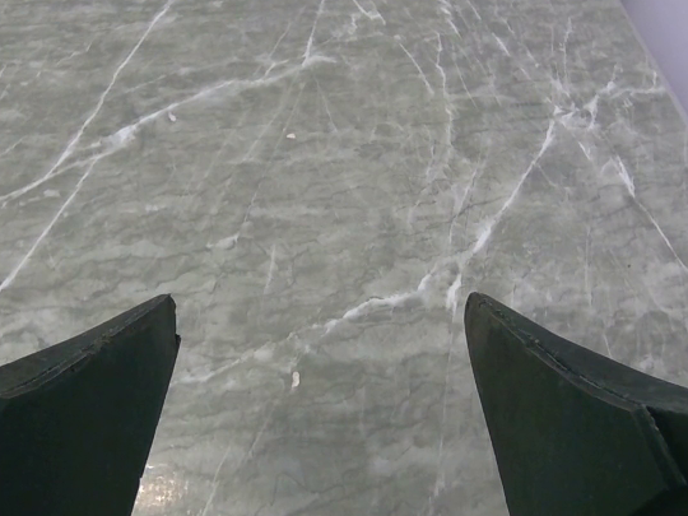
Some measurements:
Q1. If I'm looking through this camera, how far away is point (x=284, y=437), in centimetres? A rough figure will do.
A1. 22 centimetres

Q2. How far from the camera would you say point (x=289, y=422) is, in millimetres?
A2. 223 millimetres

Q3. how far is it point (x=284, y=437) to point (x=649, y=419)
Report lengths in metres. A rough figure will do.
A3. 0.18 metres

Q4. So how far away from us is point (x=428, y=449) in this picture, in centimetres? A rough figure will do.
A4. 22 centimetres

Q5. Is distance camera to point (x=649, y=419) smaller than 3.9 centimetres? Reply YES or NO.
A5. NO

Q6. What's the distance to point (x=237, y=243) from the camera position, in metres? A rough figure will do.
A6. 0.27 metres

